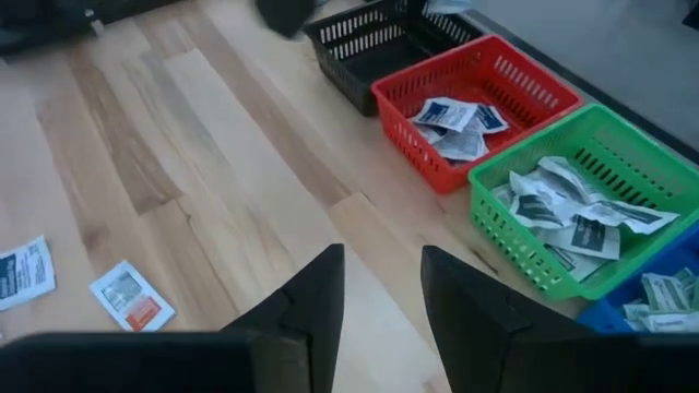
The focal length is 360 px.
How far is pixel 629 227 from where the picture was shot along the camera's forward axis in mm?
246

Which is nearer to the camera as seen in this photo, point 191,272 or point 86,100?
point 191,272

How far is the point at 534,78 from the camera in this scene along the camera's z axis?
0.330 metres

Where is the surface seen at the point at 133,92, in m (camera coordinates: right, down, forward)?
(-0.230, -0.112, 0.374)

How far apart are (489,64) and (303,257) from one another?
270 mm

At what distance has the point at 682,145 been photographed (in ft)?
5.115

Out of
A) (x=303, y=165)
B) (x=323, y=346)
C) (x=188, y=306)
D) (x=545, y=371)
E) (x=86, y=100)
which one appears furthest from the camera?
(x=86, y=100)

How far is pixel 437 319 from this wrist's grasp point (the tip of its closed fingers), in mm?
26

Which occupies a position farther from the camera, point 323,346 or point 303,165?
point 303,165

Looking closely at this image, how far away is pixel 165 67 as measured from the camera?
39.7cm

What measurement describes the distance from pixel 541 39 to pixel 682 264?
6.781 ft

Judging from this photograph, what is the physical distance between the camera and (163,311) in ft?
0.832

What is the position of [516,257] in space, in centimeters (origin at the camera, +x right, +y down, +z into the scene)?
(12.6, 4.5, 26.8)

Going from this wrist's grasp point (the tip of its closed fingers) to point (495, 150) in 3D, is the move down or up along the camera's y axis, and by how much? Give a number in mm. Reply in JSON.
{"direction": "up", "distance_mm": 55}

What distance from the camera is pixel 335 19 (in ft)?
1.206

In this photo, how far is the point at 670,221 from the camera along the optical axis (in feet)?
0.838

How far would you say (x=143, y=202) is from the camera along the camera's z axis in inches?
11.94

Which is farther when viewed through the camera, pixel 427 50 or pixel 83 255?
pixel 427 50

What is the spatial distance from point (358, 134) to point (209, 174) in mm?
145

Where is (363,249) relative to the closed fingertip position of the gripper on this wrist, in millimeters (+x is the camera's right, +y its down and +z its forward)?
(0, 24, 177)

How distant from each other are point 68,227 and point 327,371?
311 mm

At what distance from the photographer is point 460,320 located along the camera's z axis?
0.077m

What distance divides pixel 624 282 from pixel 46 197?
0.472 metres

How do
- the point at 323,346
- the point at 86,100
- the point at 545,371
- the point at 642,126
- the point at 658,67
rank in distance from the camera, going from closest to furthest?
1. the point at 545,371
2. the point at 323,346
3. the point at 86,100
4. the point at 642,126
5. the point at 658,67

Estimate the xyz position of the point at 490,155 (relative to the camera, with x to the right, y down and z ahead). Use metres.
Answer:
(0.106, -0.032, 0.268)

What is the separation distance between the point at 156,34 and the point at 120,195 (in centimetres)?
23.5

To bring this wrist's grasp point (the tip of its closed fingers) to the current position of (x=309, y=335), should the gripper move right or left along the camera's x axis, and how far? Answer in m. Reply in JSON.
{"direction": "left", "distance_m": 0.017}
